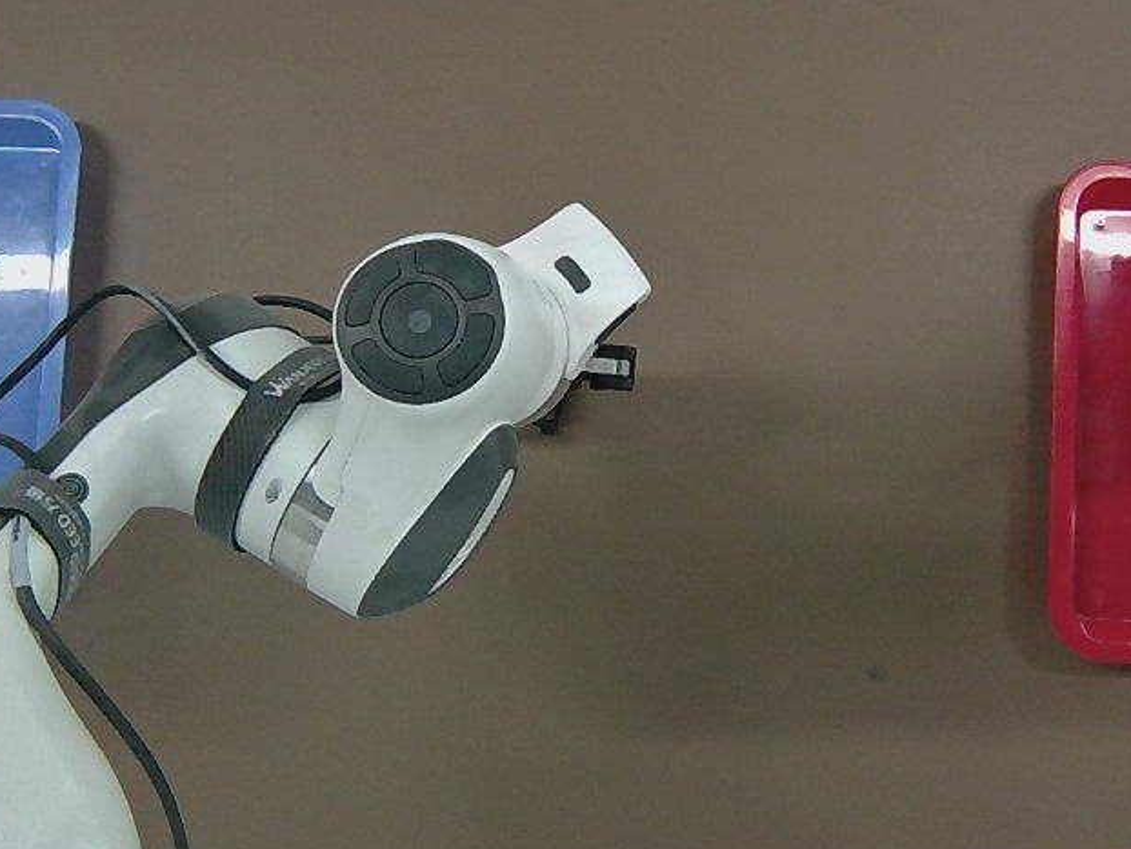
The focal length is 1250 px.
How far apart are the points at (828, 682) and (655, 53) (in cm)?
45.2
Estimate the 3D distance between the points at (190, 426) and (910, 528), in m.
0.49
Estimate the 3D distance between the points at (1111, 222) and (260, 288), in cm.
59.5
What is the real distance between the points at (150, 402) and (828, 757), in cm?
51.3
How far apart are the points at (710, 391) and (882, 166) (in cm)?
20.1
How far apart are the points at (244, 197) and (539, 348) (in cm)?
41.3
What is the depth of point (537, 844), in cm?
82.0
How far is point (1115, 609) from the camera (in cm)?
83.7
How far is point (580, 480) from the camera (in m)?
0.85
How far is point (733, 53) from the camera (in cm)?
88.3
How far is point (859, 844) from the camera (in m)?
0.82
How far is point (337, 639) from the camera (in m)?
0.84
